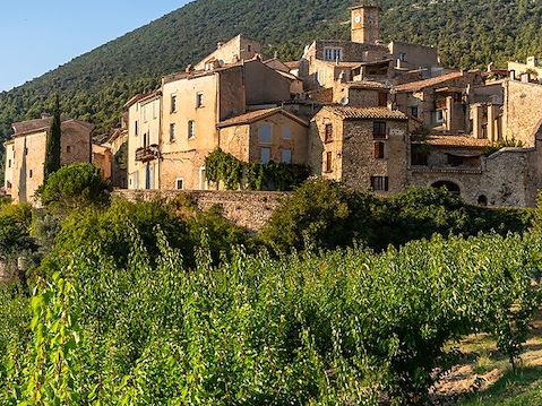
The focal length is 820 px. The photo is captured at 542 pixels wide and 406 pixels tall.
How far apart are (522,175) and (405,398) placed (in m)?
31.6

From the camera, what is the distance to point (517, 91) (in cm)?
4897

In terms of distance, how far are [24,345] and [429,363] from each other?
7892 millimetres

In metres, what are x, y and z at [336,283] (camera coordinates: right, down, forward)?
(1.56, 1.91, 19.65)

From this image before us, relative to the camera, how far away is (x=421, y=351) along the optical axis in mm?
16906

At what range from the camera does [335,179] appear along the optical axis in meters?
43.8

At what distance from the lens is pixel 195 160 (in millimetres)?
47814

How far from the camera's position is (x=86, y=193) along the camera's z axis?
46019mm

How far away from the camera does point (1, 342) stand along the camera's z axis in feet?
54.4

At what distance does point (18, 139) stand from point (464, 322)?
4914cm

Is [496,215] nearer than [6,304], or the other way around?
[6,304]

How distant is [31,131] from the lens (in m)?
59.6

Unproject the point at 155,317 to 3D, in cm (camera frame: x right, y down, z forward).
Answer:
(-243, 240, 1723)

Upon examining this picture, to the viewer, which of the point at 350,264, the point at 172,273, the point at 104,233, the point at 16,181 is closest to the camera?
the point at 172,273

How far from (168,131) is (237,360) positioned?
125 feet

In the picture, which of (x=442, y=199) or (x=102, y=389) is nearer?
(x=102, y=389)

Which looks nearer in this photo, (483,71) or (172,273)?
(172,273)

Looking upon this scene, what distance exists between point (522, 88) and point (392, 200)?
13000 mm

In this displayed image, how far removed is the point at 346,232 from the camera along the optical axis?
39.6 m

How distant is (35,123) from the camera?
62810 mm

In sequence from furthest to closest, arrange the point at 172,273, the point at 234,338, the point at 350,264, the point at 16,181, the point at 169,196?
the point at 16,181
the point at 169,196
the point at 350,264
the point at 172,273
the point at 234,338

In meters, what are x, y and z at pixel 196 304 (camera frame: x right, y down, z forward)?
(-1.46, 1.99, 16.02)

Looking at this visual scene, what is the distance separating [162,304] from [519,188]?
104ft
